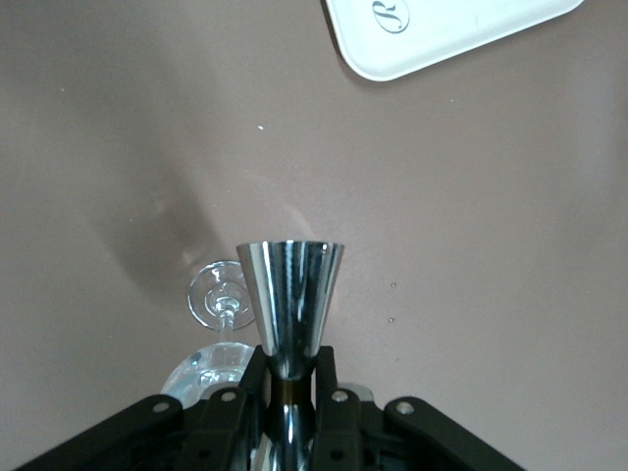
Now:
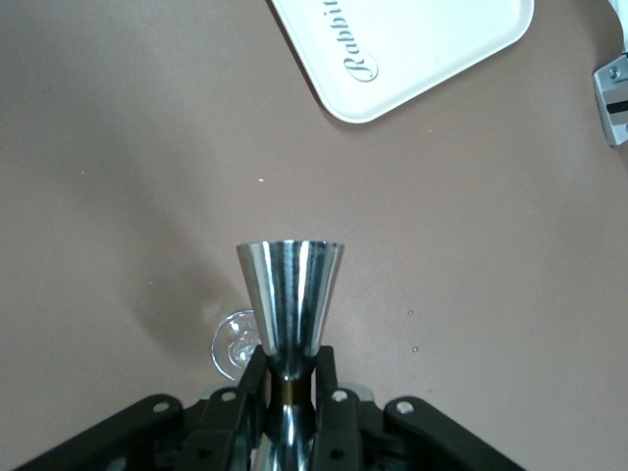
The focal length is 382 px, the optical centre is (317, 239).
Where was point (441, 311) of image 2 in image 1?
[423, 288]
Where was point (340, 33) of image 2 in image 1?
out of view
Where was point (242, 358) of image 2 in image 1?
[218, 309]
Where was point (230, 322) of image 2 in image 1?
[210, 270]
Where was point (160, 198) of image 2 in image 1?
[148, 131]
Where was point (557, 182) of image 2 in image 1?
[570, 176]
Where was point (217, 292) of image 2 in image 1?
[200, 239]
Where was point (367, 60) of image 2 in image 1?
[399, 7]
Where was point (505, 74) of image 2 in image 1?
[547, 48]
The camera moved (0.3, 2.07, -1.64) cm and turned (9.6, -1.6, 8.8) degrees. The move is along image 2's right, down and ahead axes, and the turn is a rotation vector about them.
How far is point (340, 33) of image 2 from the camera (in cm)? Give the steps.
Same point in image 1: out of view, so can't triangulate
Estimated depth ≈ 31.9 cm
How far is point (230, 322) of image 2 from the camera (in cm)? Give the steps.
Same point in image 1: (210, 270)
Lens distortion: small
With the camera's turn undone = (210, 270) rotated by (-9.6, 1.6, -8.8) degrees = (229, 351)
Parallax in y = 351 - 322 = 29 px
Pixels from centre = 351 - 239 = 112 px
Depth = (focal length · move down - pixels from centre · move ahead) / parallax = (382 · 2.07 - 112 · (-1.64)) / 29 = (790.74 - (-183.68)) / 29 = 974.42 / 29 = 33.6 cm
